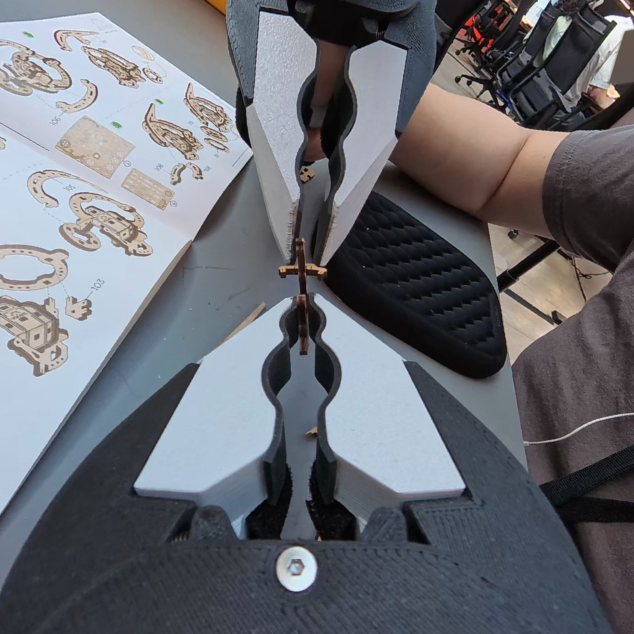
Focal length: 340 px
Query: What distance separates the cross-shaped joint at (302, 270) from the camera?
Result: 142 mm
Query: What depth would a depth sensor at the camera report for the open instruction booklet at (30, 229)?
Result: 136 mm
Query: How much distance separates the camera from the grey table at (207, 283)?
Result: 186 mm
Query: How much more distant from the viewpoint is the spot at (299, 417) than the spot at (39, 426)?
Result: 61 mm
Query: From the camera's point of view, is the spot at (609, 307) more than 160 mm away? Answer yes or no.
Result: yes
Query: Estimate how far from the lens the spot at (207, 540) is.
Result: 55 mm
